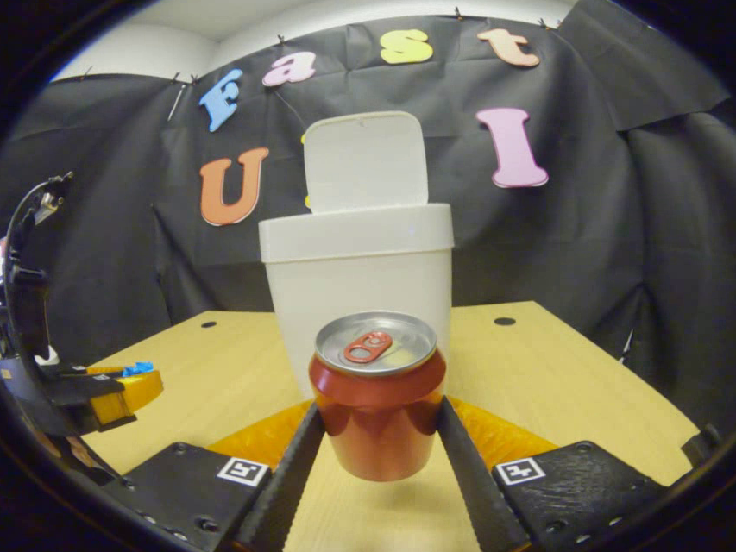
depth difference (point (x=251, y=279) farther than point (x=560, y=434)) (inches) = 26
point (x=238, y=364) camera range (inches) = 20
depth to point (x=390, y=317) (inches) = 5
camera-to-point (x=292, y=391) distance (inches) = 16
camera range gap point (x=217, y=383) over point (x=579, y=422) (inches) = 8
range point (x=238, y=364) to point (x=251, y=279) (inches) = 17
